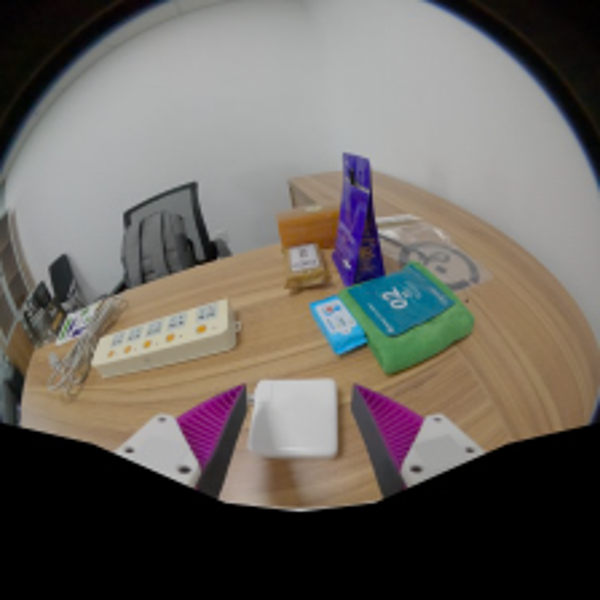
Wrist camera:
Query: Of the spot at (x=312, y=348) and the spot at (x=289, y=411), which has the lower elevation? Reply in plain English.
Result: Of the spot at (x=312, y=348) and the spot at (x=289, y=411), the spot at (x=312, y=348) is lower.
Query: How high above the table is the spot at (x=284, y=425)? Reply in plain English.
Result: The spot at (x=284, y=425) is 0.025 m above the table.
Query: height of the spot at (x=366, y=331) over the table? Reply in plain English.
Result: Relative to the table, the height of the spot at (x=366, y=331) is 0.023 m.
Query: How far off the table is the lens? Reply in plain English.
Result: The camera is 0.223 m above the table.
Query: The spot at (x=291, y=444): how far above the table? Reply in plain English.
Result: Measured up from the table, the spot at (x=291, y=444) is at 0.025 m.
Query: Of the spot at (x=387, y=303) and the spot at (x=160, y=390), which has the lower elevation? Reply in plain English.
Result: Of the spot at (x=387, y=303) and the spot at (x=160, y=390), the spot at (x=160, y=390) is lower.
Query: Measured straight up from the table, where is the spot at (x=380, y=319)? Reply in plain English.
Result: The spot at (x=380, y=319) is 0.027 m above the table.
